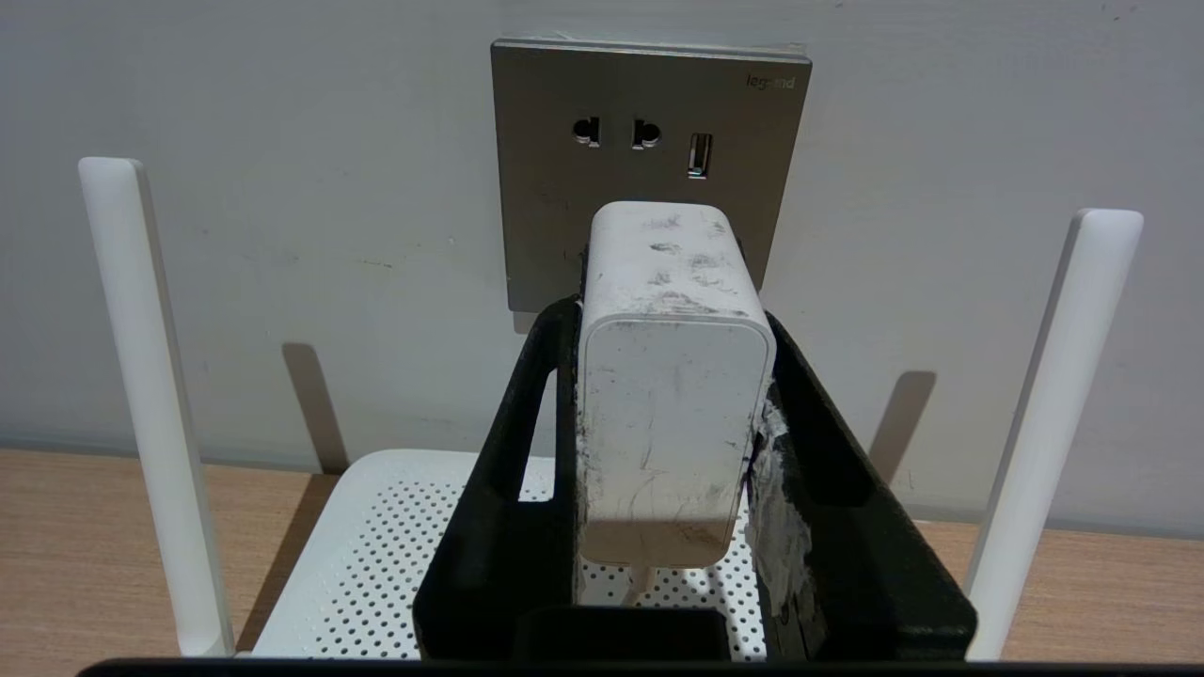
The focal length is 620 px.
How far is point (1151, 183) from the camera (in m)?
0.18
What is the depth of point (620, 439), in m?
0.10
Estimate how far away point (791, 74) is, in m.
0.16
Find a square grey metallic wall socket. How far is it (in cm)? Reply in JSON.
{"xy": [649, 168], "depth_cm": 17.4}
